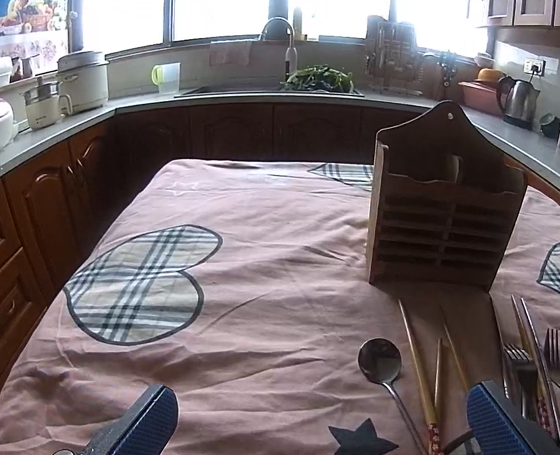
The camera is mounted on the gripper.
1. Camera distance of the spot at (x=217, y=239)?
roughly 41.3 cm
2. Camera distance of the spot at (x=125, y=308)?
roughly 30.0 cm
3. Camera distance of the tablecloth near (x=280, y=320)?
roughly 29.1 cm
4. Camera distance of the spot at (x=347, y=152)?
roughly 141.7 cm
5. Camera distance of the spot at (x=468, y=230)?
roughly 30.2 cm
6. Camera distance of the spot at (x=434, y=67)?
roughly 154.1 cm
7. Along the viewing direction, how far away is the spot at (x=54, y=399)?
roughly 21.0 cm
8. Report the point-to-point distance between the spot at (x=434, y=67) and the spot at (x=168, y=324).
roughly 177.9 cm
